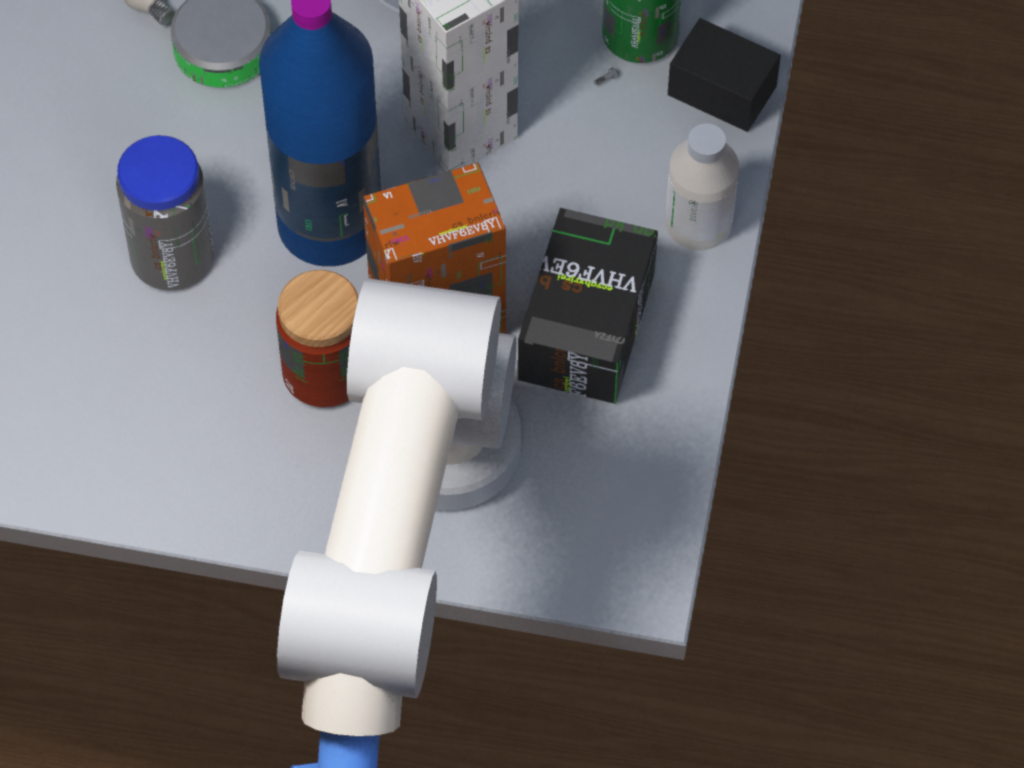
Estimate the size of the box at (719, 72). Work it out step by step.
Real span ≈ 8.8 cm
Edge pixels: (676, 53), (770, 96)
Apparent span = √((770 − 676)² + (96 − 53)²) = 103 px
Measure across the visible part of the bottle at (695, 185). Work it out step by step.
Real span ≈ 5.6 cm
Edge pixels: (668, 183), (736, 190)
Apparent span = √((736 − 668)² + (190 − 183)²) = 68 px
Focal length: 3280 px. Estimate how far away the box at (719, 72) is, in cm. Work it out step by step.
Depth = focal length × real span / apparent span = 3280 × 8.8 / 103 = 280.2 cm
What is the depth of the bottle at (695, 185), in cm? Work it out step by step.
Depth = focal length × real span / apparent span = 3280 × 5.6 / 68 = 270.1 cm
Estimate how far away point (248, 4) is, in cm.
279.7
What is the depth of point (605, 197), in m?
2.744
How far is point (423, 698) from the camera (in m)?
3.365
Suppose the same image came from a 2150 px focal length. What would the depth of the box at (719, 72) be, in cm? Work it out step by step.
Depth = focal length × real span / apparent span = 2150 × 8.8 / 103 = 183.7 cm
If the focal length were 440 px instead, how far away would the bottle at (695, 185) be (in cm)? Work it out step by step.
Depth = focal length × real span / apparent span = 440 × 5.6 / 68 = 36.2 cm
